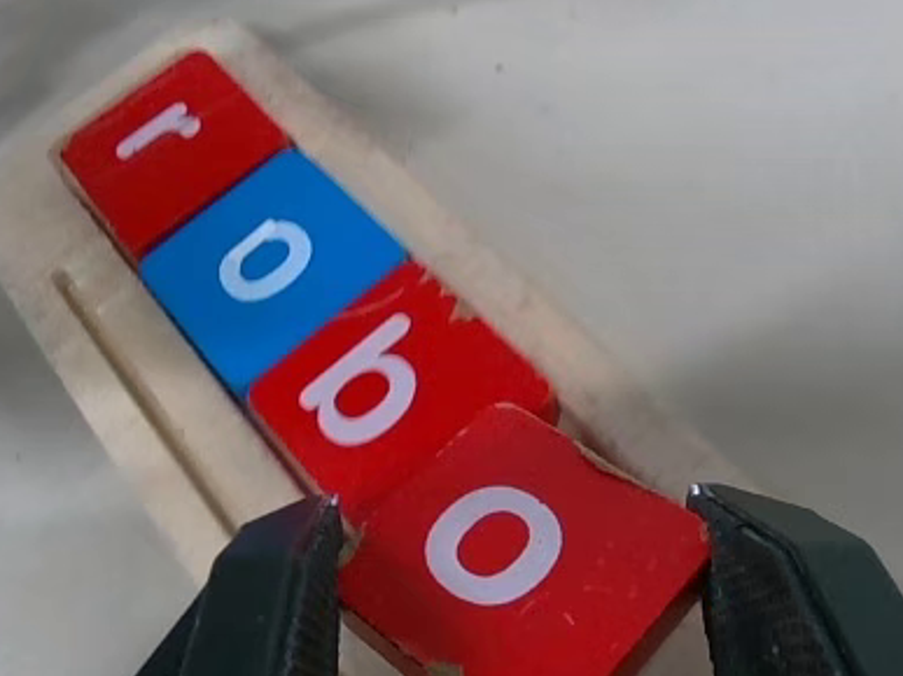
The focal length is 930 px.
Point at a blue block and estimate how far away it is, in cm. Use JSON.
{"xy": [267, 264], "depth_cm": 13.7}
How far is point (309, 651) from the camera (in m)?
0.078
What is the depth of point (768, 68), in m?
0.150
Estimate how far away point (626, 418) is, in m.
0.122
